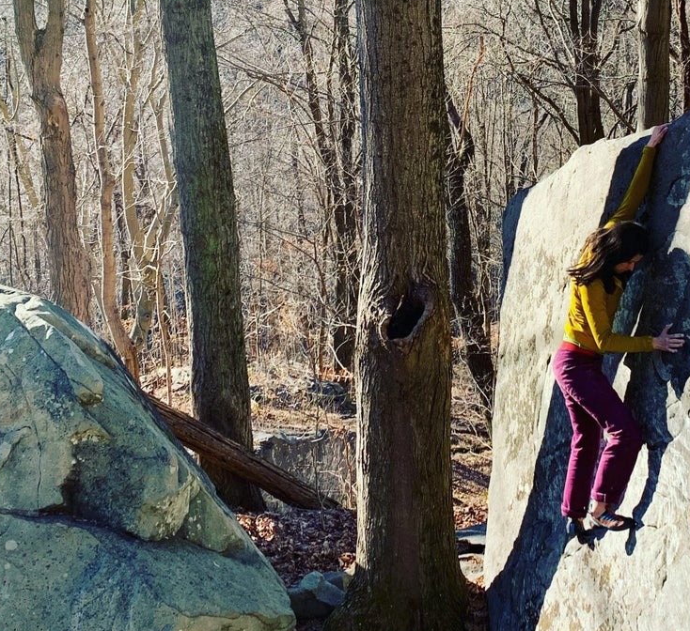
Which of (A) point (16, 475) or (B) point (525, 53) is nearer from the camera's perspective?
(A) point (16, 475)

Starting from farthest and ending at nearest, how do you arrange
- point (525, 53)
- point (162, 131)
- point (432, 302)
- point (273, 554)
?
point (162, 131) > point (525, 53) > point (273, 554) > point (432, 302)

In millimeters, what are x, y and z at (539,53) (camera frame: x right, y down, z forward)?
(2666, -3611, 12259)

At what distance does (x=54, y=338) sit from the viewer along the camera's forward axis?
14.6ft

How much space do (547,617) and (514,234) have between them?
2531mm

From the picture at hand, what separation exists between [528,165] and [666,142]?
10.7 meters

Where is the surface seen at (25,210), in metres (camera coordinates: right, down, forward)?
(-8.18, -2.71, 23.84)

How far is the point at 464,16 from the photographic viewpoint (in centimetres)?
1278

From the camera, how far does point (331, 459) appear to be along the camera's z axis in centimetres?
1120

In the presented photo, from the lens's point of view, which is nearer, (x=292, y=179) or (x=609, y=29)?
(x=609, y=29)

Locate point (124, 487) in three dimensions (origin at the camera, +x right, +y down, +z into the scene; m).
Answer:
(-1.02, 0.80, 4.36)

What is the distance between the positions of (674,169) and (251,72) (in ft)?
32.8

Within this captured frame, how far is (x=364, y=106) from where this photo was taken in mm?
4892

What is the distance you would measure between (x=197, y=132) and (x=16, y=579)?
385 centimetres

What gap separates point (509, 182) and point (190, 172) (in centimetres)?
658

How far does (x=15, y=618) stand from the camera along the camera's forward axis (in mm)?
4026

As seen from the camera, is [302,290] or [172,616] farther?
[302,290]

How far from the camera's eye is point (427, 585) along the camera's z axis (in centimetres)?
507

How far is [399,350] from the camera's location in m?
4.87

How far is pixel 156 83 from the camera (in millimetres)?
17014

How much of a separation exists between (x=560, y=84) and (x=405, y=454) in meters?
7.43

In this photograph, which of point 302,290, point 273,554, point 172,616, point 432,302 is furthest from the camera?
point 302,290

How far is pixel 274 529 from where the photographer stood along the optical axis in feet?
21.9
